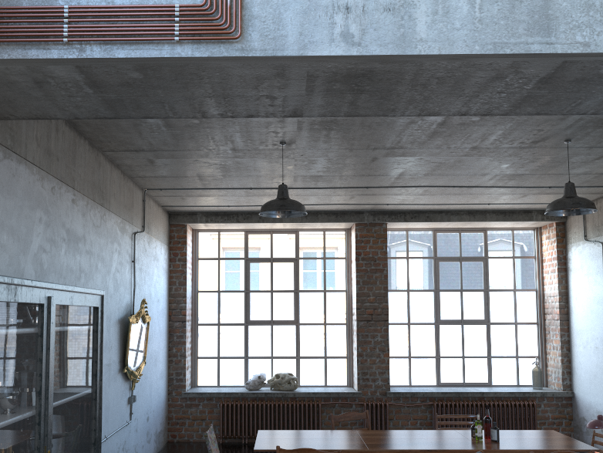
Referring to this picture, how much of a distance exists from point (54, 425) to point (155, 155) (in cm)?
408

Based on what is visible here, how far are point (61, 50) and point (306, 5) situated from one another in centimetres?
129

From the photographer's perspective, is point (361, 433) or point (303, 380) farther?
point (303, 380)

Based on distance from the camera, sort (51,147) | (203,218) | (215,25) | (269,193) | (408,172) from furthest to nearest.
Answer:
(203,218), (269,193), (408,172), (51,147), (215,25)

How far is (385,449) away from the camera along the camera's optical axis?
6138 mm

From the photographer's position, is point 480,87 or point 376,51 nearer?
point 376,51

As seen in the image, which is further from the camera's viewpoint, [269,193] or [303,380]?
[303,380]

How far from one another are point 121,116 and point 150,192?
214 inches

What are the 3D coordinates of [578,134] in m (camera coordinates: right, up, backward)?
(2.77, 0.91, -7.02)

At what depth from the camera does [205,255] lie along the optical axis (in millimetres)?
12536

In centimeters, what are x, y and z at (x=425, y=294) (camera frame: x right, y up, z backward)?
(225, -124, -1254)

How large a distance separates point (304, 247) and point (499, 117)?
6.61 metres

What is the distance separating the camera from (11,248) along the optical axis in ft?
16.1

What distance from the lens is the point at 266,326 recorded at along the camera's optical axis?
488 inches

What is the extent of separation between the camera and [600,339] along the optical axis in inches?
418

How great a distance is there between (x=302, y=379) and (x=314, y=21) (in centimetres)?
951

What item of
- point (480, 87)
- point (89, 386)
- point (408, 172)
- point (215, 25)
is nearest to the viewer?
point (215, 25)

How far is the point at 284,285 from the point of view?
12.5 m

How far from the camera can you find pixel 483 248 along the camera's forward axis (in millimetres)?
12683

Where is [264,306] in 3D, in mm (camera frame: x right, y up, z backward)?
(-671, -1468, -12443)

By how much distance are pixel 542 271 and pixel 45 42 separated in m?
10.8

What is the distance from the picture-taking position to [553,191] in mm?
10176

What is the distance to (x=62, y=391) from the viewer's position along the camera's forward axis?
14.0ft
